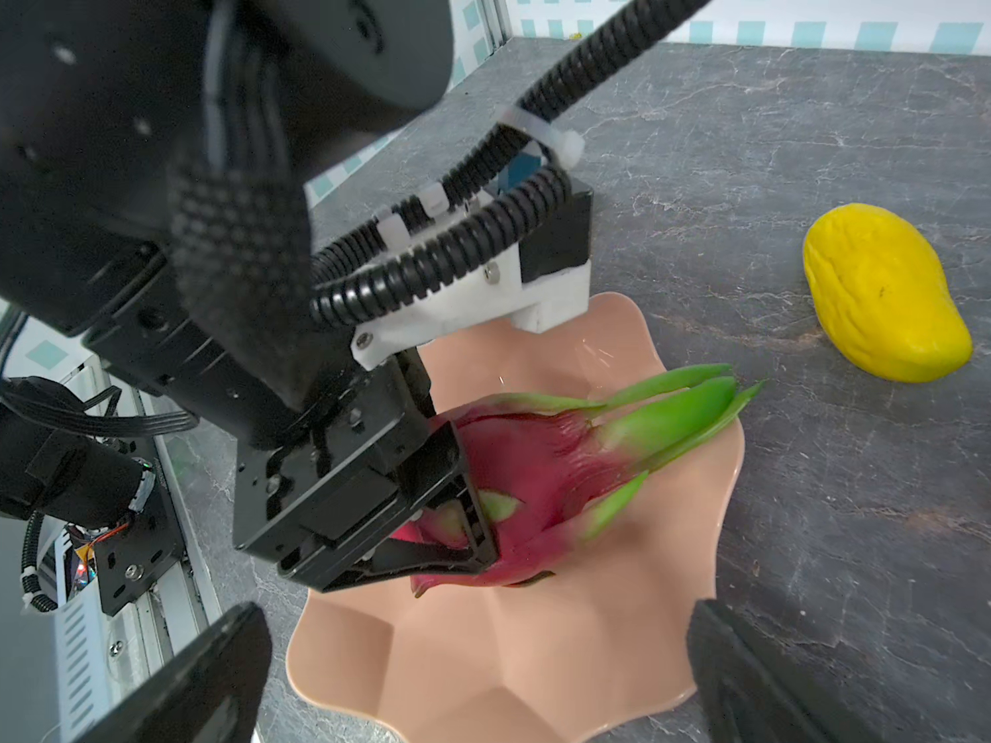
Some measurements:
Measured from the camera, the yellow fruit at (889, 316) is 23.1 cm away.
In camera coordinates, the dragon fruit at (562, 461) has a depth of 20.0 cm.
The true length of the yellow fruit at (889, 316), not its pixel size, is 11.1 cm.
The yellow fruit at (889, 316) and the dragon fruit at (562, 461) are 19.0 cm apart.
